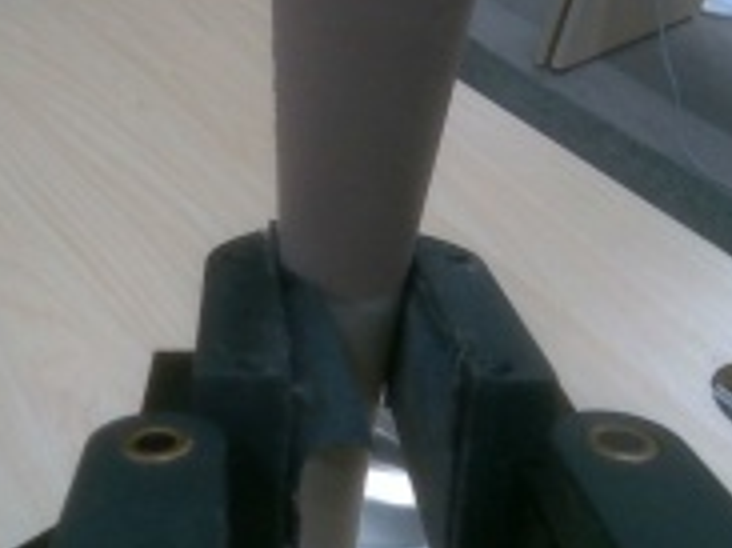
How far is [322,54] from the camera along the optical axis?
2.74 inches

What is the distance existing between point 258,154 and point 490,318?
1.449 ft

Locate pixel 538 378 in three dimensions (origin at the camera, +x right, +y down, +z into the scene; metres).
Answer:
(0.015, 0.009, 0.078)

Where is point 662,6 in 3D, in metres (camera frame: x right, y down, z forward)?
(0.738, -0.679, 2.277)

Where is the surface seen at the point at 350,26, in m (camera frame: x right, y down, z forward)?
(-0.001, -0.019, 0.067)

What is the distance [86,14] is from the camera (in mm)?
599

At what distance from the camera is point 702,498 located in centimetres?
6.8

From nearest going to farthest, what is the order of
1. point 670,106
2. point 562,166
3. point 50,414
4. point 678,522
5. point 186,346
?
point 678,522 → point 50,414 → point 186,346 → point 562,166 → point 670,106

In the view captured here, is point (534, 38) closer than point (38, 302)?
No

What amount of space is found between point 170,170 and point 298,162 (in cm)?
42.4

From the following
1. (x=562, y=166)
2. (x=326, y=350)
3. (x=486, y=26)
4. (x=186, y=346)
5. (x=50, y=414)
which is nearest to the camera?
(x=326, y=350)

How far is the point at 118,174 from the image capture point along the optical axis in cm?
47.9

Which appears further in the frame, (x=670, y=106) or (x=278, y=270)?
(x=670, y=106)

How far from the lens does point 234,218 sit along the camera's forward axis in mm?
470

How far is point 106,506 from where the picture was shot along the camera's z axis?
6.2cm

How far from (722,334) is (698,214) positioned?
4.735 feet

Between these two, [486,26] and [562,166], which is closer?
[562,166]

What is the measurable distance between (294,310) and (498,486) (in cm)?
2.7

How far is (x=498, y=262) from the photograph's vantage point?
0.481 metres

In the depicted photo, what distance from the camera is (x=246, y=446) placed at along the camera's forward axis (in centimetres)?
7.6

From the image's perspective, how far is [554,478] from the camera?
7.3 centimetres

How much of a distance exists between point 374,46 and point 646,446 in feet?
0.129

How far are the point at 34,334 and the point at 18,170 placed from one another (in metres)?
0.125
